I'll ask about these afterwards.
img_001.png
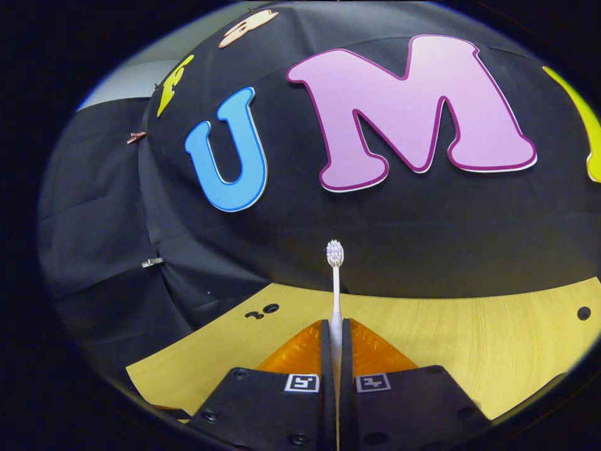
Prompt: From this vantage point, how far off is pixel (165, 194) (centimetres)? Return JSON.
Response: {"answer_cm": 74}

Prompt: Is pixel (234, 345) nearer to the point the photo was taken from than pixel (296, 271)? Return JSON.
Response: {"answer": true}

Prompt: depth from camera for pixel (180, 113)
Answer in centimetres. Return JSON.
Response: {"answer_cm": 48}

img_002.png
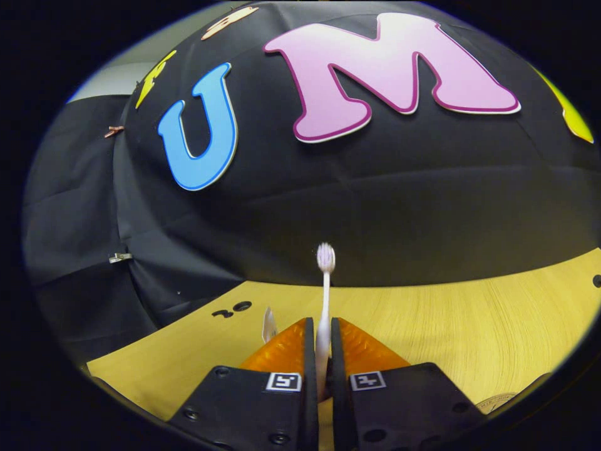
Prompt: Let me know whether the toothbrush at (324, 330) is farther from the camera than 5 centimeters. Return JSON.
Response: {"answer": true}

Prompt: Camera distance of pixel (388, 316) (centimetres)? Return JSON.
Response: {"answer_cm": 28}

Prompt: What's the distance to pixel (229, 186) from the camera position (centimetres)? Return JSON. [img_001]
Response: {"answer_cm": 49}

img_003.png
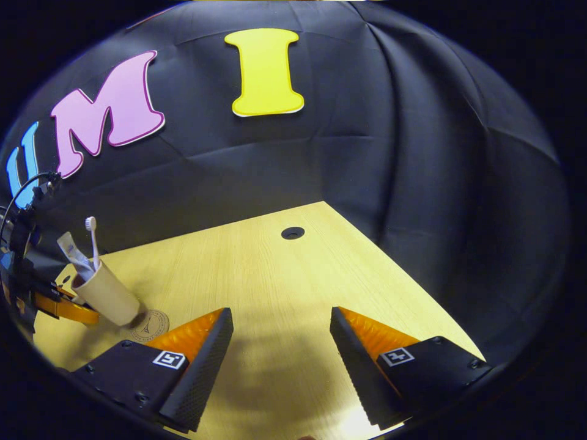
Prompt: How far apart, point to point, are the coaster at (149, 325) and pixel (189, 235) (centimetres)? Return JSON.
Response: {"answer_cm": 34}

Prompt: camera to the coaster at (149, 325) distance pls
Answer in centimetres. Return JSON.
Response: {"answer_cm": 21}

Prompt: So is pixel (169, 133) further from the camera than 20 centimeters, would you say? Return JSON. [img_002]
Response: {"answer": true}

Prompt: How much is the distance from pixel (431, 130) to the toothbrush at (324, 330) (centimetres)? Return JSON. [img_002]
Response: {"answer_cm": 29}

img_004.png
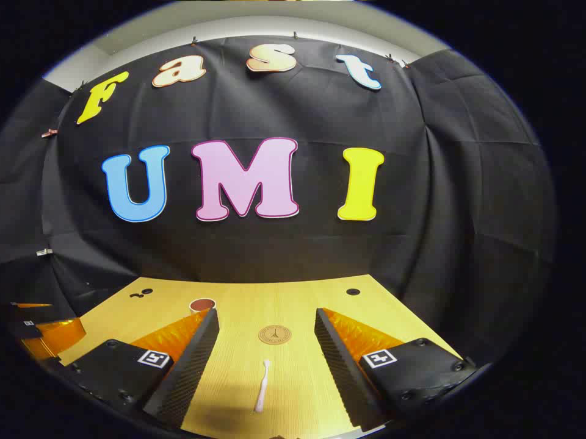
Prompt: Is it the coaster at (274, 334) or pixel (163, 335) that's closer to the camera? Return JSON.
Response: {"answer": "pixel (163, 335)"}

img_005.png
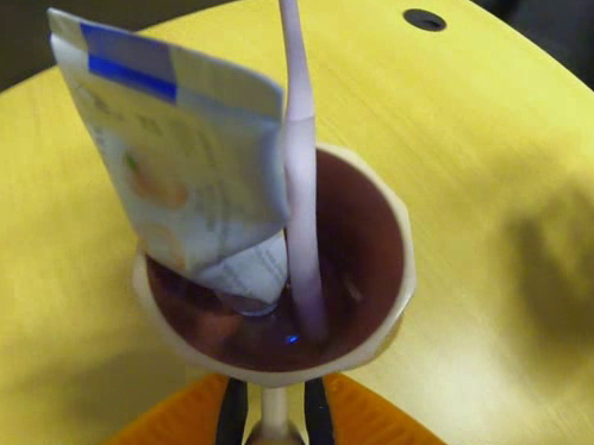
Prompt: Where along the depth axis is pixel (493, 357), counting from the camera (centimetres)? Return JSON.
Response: {"answer_cm": 22}

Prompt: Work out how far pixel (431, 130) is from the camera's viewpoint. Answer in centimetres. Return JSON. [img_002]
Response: {"answer_cm": 20}

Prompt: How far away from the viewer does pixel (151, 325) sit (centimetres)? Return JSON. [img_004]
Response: {"answer_cm": 39}

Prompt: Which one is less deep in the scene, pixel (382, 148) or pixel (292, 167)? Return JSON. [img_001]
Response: {"answer": "pixel (382, 148)"}

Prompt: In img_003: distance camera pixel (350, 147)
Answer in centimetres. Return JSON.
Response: {"answer_cm": 52}

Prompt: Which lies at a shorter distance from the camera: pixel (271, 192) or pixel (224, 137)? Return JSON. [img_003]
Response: {"answer": "pixel (224, 137)"}

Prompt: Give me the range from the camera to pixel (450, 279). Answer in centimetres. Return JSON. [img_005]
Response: {"answer_cm": 24}

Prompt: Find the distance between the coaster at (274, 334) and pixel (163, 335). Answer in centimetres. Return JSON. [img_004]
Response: {"answer_cm": 46}

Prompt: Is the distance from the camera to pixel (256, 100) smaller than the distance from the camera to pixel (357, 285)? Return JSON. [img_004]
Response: {"answer": true}

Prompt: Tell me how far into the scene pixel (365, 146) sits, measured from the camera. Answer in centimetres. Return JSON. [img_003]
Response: {"answer_cm": 52}

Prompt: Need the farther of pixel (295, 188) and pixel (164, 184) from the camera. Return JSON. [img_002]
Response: {"answer": "pixel (164, 184)"}

